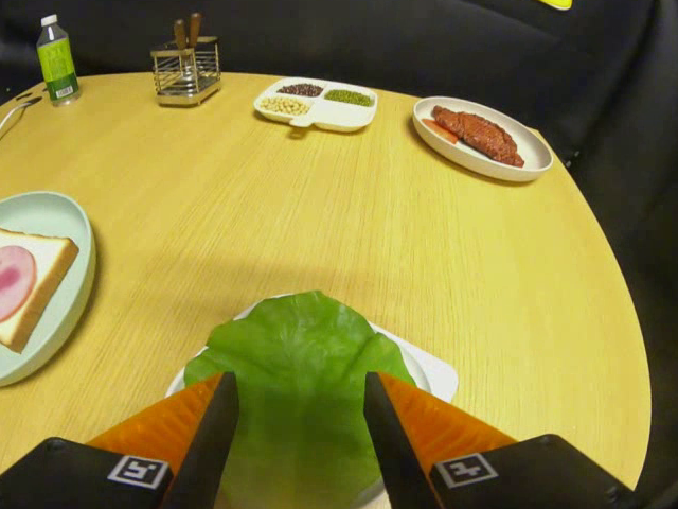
**How far into the scene is the spot at pixel [67, 247], counting from the camera?**
Somewhere near 0.206 meters.

**Depth estimate for the spot at pixel [266, 174], please.**
Approximately 0.341 meters.

**Need to know if the pale green plate seen at [66, 214] is further from the camera than the green-labelled bottle seen at [56, 62]. Reply YES or NO.**
NO

**Of the two, the spot at pixel [395, 102] and the open bread slice seen at [43, 274], which one is farther back?**
The spot at pixel [395, 102] is further away.

**Depth reading at the spot at pixel [49, 353]?**
About 0.154 meters.

**camera to the white tray seen at [430, 369] distance pls**
Looks like 0.200 meters.

